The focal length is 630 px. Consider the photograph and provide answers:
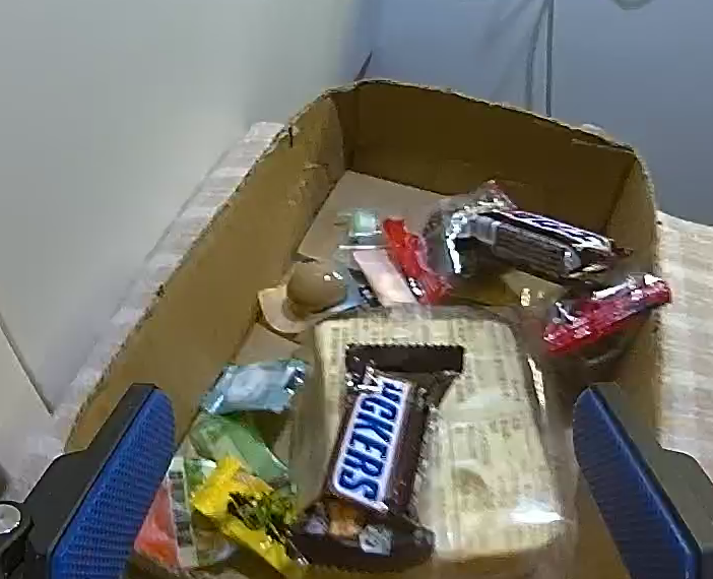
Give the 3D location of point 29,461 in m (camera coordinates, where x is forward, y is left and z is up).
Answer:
(0.230, 0.136, -0.075)

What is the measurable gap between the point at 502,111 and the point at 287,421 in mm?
192

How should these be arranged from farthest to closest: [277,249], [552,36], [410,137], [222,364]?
[552,36], [410,137], [277,249], [222,364]

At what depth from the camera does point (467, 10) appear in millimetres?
689

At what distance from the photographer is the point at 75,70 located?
219mm

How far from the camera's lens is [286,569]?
7.64 inches

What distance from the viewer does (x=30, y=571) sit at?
6.9 centimetres

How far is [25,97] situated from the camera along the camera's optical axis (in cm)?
19.4

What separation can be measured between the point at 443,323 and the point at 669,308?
0.488 ft

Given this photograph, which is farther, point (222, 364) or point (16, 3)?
point (222, 364)

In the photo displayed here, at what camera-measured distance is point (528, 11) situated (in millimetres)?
666

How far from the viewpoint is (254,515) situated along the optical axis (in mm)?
198

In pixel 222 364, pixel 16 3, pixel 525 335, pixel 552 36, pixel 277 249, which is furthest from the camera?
pixel 552 36

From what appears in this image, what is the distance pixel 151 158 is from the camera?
0.301 meters

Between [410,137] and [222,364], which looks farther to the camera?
[410,137]

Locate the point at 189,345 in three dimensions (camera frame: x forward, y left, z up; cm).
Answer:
(23.5, 6.4, -2.2)

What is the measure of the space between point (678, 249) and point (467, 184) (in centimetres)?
13.6

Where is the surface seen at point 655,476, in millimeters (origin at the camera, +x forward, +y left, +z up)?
(83, -44, -29)

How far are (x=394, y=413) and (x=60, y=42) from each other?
179 millimetres

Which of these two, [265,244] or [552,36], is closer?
[265,244]

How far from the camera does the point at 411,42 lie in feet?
2.429

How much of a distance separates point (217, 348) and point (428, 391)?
0.099 metres

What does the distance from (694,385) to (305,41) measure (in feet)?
1.295
